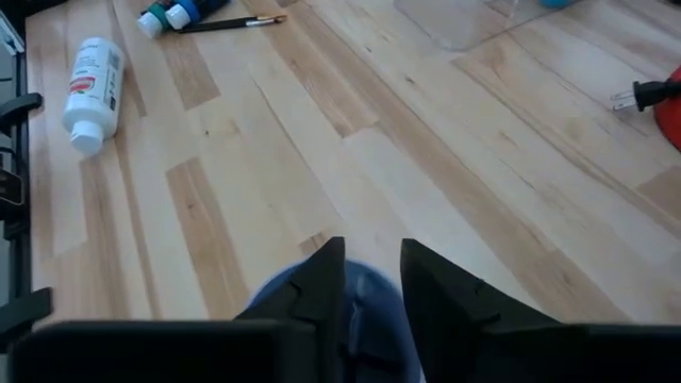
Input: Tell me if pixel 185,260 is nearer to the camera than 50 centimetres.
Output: Yes
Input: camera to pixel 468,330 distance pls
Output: 6.1 centimetres
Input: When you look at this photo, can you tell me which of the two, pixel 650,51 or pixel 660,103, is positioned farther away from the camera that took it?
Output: Pixel 650,51
